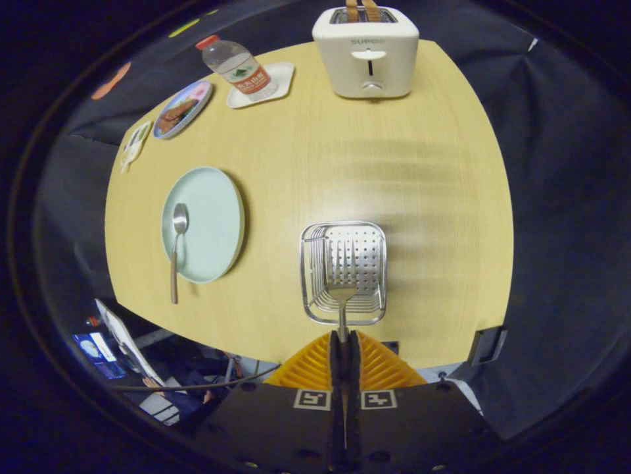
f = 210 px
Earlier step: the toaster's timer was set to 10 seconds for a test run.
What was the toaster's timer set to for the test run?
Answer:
10 seconds
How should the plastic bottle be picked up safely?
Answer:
Grip it gently around the body and keep it upright so it isn't crushed or tipped over.
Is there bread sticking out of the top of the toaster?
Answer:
Yes, brown bread is poking out of the toaster's slots.
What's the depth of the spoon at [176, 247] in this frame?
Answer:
Its depth is about 33.7 centimeters.
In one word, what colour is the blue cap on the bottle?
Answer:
Red
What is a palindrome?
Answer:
A palindrome is a word or phrase that reads the same forwards and backwards.
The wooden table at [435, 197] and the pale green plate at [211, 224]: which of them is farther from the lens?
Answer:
The pale green plate, by depth.
